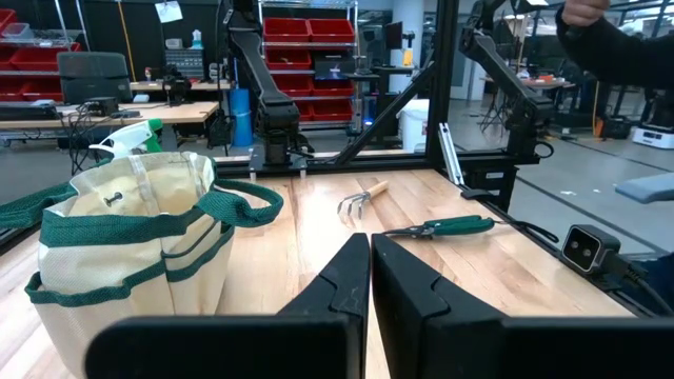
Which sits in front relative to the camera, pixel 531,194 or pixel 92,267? In the depth comparison of pixel 531,194 and pixel 92,267, the closer one is pixel 92,267.
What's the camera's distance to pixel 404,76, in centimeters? The z-distance from the camera to pixel 404,76 is 326.1 cm.
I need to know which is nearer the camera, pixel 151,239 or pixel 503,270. Of pixel 503,270 and pixel 151,239, the one nearer the lens is pixel 151,239.
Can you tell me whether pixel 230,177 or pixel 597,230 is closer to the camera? Of pixel 230,177 and pixel 597,230, the shallower in depth is pixel 597,230.
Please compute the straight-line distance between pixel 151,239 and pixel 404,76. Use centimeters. From pixel 151,239 to pixel 404,76 it is 333.3 cm.
